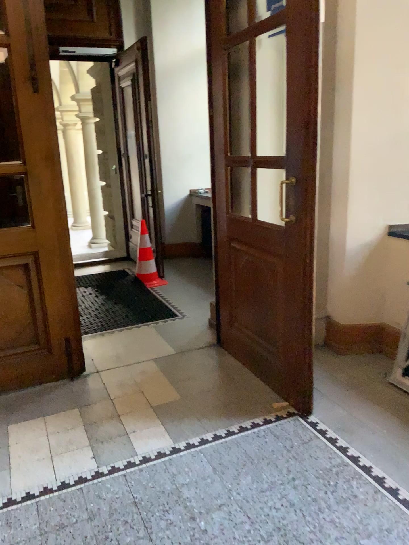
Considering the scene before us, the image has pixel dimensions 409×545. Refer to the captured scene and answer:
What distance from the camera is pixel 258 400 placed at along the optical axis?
8.96ft

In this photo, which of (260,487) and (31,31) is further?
(31,31)

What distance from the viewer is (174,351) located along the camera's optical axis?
3.48 metres

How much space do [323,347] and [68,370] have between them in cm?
184

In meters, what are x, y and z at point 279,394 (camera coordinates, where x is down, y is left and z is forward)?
(0.78, -0.46, 2.78)

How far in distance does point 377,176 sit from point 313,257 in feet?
2.31

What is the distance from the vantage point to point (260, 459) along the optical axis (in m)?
2.24

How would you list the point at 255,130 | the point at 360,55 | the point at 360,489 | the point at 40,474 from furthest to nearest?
the point at 255,130 > the point at 360,55 > the point at 40,474 > the point at 360,489

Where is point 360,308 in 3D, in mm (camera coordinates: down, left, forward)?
(306, -1133, 3291)

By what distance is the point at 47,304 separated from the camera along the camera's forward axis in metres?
2.92

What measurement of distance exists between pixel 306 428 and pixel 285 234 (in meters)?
1.06

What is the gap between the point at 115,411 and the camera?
2.69 metres

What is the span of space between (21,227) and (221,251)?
133 cm

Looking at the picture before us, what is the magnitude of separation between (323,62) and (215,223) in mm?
1260

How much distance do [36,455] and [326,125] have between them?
8.52 feet

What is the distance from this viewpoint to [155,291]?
16.2ft

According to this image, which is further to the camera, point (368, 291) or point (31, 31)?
point (368, 291)

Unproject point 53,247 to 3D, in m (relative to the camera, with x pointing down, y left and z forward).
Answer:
(-0.12, 0.95, 2.86)

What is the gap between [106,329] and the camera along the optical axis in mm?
3904

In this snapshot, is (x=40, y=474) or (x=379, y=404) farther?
(x=379, y=404)

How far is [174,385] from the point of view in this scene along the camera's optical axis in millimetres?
2961

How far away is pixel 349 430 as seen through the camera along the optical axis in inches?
95.7

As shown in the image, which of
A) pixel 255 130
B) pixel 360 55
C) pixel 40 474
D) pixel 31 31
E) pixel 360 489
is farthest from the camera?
pixel 255 130
